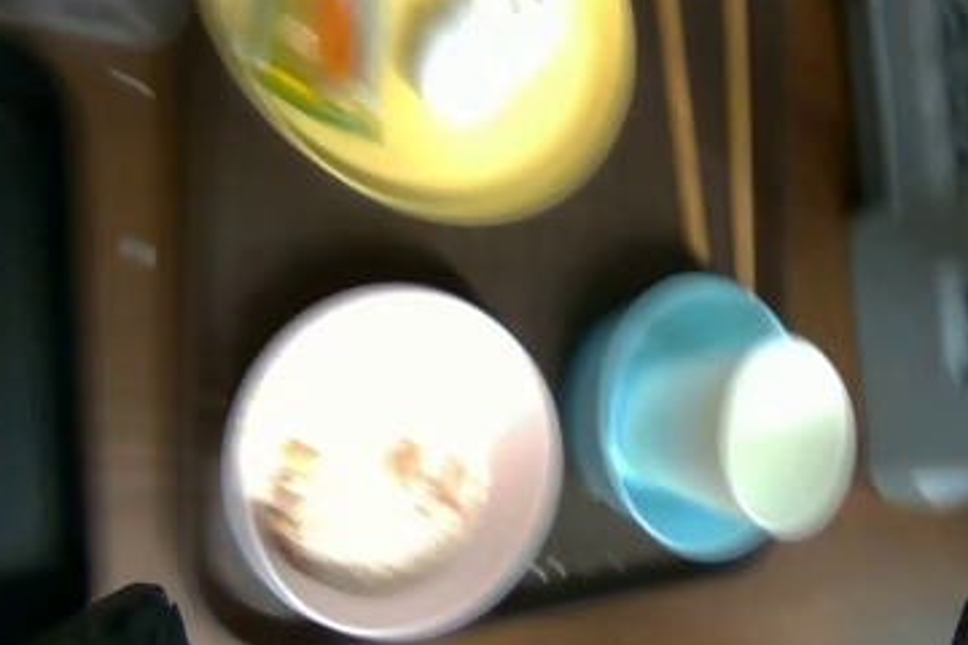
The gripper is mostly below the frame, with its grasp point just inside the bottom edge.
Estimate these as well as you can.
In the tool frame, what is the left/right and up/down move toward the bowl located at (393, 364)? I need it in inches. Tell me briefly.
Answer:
Go 2.6 inches left and 3.4 inches down.
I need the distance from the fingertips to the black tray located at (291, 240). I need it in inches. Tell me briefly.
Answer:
Distance is 10.5 inches.
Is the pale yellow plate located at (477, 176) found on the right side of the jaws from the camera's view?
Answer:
No.
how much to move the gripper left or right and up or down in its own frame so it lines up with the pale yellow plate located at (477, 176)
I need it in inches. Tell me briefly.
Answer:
It's 1.6 inches left and 1.3 inches down.
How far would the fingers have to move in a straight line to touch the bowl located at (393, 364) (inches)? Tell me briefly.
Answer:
approx 9.7 inches
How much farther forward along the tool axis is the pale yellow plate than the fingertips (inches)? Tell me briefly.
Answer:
Something like 11.5 inches.
